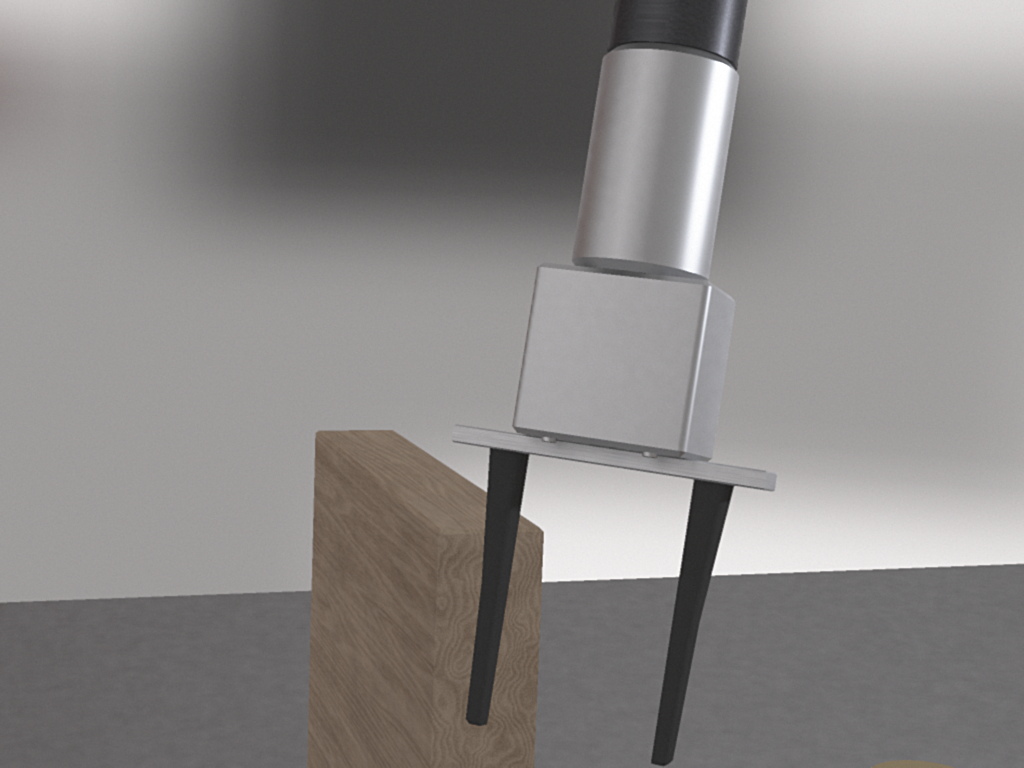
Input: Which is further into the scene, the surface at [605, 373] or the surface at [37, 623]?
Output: surface at [37, 623]
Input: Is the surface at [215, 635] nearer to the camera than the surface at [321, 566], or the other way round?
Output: surface at [321, 566]
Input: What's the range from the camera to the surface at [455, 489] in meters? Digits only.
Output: 1.84
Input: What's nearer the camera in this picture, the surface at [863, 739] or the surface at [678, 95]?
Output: surface at [678, 95]
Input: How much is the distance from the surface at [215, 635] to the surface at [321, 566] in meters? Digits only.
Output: 2.58
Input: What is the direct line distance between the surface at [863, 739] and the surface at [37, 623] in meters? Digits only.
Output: 2.32
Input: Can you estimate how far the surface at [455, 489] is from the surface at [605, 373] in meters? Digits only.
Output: 1.32
